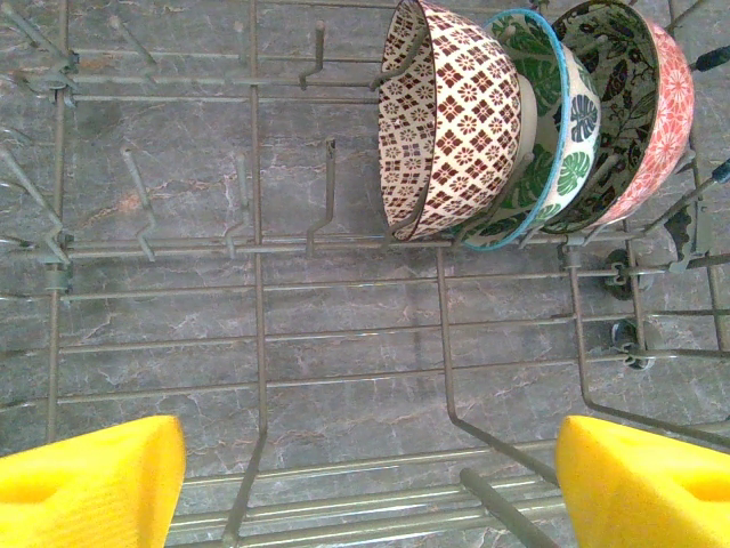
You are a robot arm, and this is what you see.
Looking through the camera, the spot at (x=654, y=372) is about 322 millimeters away.
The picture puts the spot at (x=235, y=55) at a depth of 308 millimeters.
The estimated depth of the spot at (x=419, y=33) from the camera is 224 millimeters.
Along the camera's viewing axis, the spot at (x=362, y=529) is 136 millimeters out.
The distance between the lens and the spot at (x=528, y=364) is 304 millimeters.
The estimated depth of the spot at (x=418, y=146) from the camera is 276 millimeters.
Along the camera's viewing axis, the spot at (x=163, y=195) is 288 millimeters out.
